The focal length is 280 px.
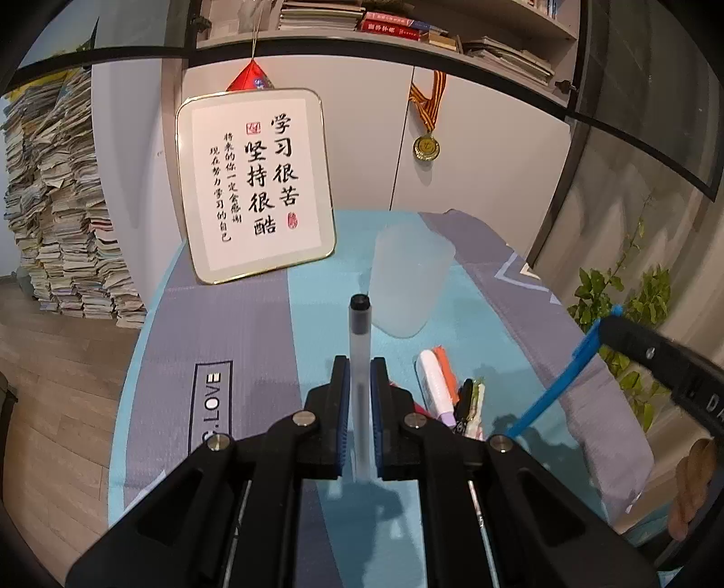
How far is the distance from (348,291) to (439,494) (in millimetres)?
291

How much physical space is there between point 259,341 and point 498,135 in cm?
71.8

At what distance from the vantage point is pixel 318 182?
0.340m

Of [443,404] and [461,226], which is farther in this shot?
[461,226]

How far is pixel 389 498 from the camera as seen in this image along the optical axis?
0.537 ft

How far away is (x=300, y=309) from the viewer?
0.988 ft

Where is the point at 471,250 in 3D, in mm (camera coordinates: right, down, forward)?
(185, -77, 448)

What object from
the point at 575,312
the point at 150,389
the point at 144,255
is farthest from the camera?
the point at 144,255

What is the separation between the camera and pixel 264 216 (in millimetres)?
319

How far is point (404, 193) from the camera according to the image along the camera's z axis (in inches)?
26.36

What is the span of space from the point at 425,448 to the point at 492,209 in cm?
80.6

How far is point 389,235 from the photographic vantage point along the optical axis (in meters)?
0.259

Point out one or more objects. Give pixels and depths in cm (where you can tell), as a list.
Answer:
- clear pen (360, 344)
- cup (410, 281): 24.0 cm

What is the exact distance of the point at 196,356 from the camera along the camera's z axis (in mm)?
233

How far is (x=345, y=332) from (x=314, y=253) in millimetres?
131

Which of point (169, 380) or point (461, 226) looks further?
point (461, 226)

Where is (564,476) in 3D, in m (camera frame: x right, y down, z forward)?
(0.190, 0.172, 0.167)

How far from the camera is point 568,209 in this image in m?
0.726
